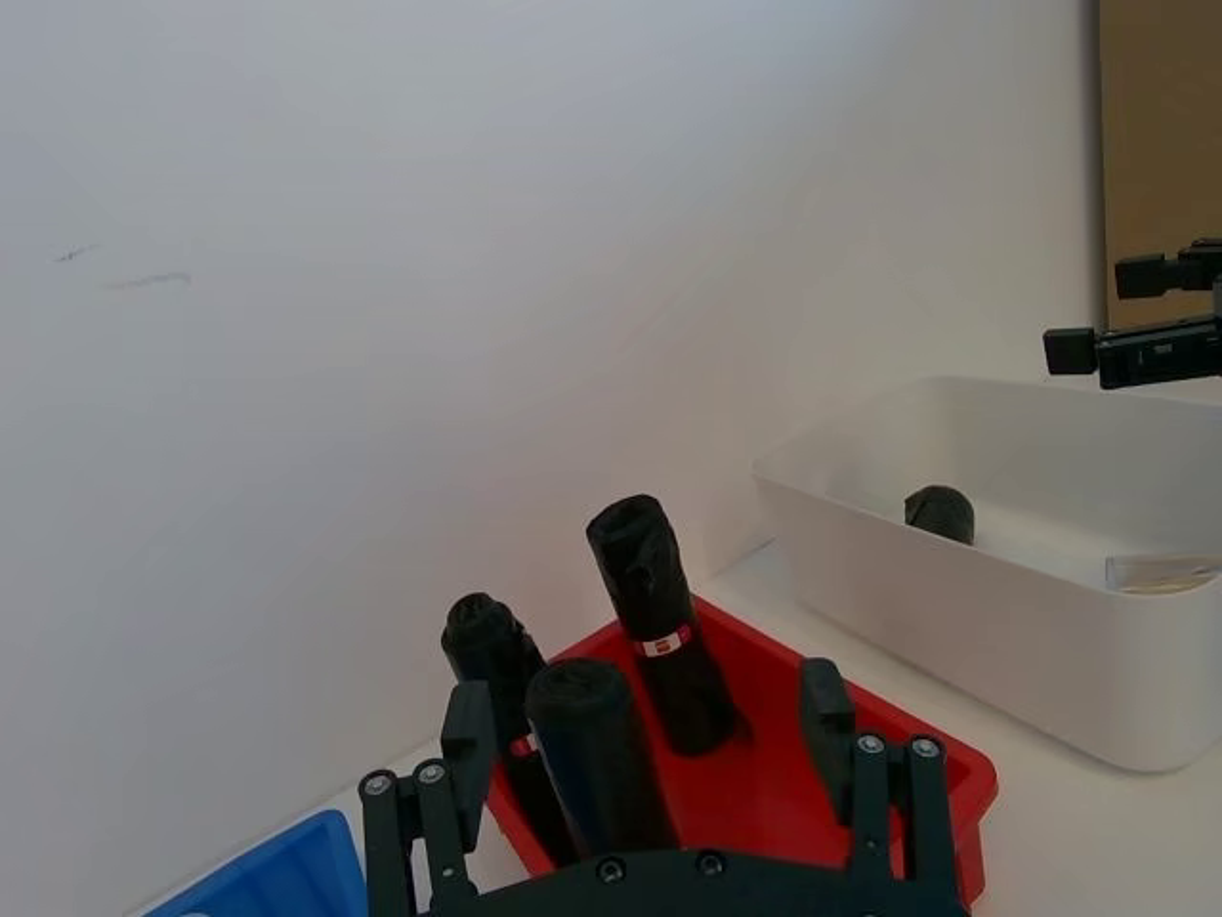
[request] Estimate depth: the white box.
1) 192.2 centimeters 2) 52.3 centimeters 3) 100.3 centimeters 4) 368.3 centimeters
[reply] 2)
[request] Let me know whether the black roll @ (631, 535) exceeds 8 centimeters in width.
1) No 2) Yes
[reply] 1)
[request] Estimate, in the real 3D scene, the distance from the black roll @ (631, 535) to the white box @ (1075, 478).
1) 3.2 centimeters 2) 15.6 centimeters 3) 34.1 centimeters 4) 7.1 centimeters
[reply] 3)
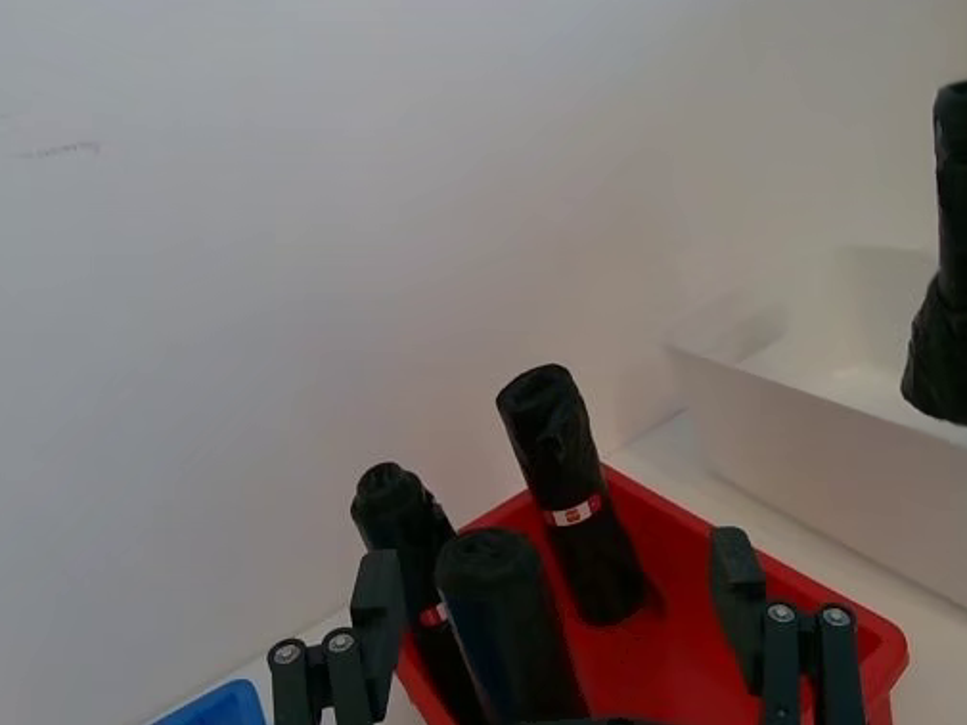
[request] Estimate depth: the black roll @ (544, 414).
1) 39.2 centimeters 2) 70.0 centimeters
[reply] 1)
[request] Estimate, in the real 3D scene, the distance from the black roll @ (544, 414) to the white box @ (791, 364).
1) 60.9 centimeters 2) 7.5 centimeters 3) 15.1 centimeters 4) 30.3 centimeters
[reply] 4)
